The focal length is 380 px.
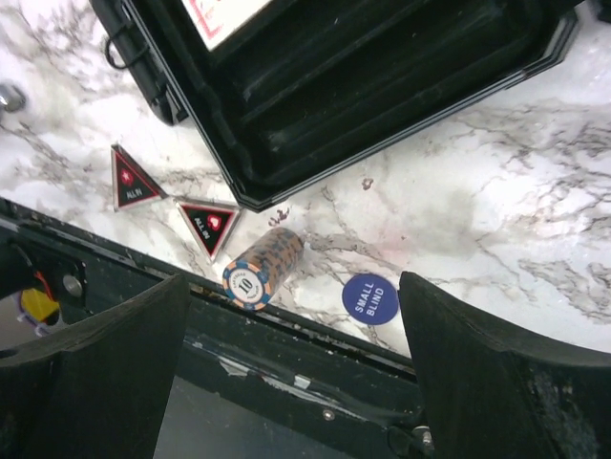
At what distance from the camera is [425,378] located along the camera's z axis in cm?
11.5

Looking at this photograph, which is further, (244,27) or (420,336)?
(244,27)

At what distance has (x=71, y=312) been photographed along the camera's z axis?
1.594ft

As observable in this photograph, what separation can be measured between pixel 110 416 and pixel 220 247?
26.2 centimetres

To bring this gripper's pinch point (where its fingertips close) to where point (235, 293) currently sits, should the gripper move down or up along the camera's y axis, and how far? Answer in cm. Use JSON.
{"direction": "down", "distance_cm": 2.6}

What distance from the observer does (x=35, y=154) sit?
406 mm

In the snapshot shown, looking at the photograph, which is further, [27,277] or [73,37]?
[27,277]

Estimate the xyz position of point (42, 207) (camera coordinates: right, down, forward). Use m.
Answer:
(-0.312, -0.029, 0.434)

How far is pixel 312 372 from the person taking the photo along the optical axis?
375 mm

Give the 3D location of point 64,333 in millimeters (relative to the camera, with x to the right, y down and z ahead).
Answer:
(-58, 24, 88)

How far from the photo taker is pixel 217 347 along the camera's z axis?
412mm

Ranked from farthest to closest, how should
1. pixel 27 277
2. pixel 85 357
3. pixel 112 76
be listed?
pixel 27 277
pixel 112 76
pixel 85 357

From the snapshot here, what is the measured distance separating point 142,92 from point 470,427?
1.054 ft

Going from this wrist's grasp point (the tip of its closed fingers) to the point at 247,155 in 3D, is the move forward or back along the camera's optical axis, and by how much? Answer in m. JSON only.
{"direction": "forward", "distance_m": 0.118}

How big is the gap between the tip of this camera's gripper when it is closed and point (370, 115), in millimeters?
137

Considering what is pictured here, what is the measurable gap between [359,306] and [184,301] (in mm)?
205

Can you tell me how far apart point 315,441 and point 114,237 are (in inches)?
12.29

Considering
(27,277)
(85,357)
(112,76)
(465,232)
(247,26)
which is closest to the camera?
(85,357)

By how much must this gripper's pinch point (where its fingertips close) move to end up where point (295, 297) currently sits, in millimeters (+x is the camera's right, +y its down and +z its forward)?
(-6, 41, 197)

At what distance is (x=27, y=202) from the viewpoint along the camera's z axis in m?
0.44

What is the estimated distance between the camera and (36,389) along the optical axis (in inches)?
2.53

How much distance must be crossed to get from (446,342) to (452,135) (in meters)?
0.19

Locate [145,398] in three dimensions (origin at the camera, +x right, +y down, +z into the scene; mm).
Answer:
(-47, 47, 106)

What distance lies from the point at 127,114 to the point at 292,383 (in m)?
0.31

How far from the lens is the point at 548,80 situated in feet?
0.72

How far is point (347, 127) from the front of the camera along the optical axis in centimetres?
24.8

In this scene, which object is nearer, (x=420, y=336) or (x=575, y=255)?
(x=420, y=336)
